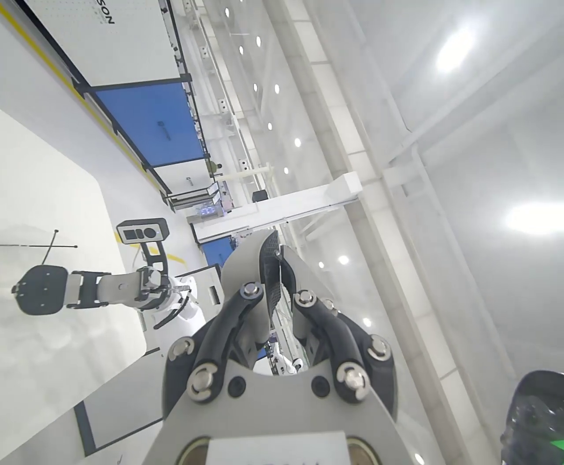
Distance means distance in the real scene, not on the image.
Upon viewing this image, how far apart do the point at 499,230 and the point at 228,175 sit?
4.687 meters

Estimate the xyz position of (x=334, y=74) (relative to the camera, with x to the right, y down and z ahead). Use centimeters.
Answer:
(90.0, -283.4, 325.4)

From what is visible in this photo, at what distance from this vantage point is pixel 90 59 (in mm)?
1519

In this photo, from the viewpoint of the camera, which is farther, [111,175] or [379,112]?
[379,112]

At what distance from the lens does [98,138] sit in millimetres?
1816

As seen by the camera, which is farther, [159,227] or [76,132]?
[76,132]

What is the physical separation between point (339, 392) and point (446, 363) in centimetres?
373.1

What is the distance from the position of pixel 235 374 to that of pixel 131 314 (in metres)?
0.699

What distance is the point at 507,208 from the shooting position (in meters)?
1.773

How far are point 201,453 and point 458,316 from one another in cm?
341.8

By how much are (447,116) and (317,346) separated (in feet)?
9.985

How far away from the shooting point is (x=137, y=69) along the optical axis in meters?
1.722

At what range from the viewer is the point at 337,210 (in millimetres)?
3833

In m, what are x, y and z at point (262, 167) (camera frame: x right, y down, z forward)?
(-0.448, -2.036, 5.146)

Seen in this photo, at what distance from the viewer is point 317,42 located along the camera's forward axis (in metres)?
3.299

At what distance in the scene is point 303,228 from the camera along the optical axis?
16.902ft

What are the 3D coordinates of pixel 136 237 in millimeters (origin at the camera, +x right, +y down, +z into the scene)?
(-252, -14, 346)

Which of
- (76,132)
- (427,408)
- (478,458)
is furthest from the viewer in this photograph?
(427,408)

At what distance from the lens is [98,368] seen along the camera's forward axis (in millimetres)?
404

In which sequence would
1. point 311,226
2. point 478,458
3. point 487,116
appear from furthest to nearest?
point 311,226 > point 478,458 > point 487,116

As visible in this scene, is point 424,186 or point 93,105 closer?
point 93,105

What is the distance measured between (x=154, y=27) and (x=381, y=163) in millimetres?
2950

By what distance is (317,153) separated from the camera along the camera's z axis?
3.810 m
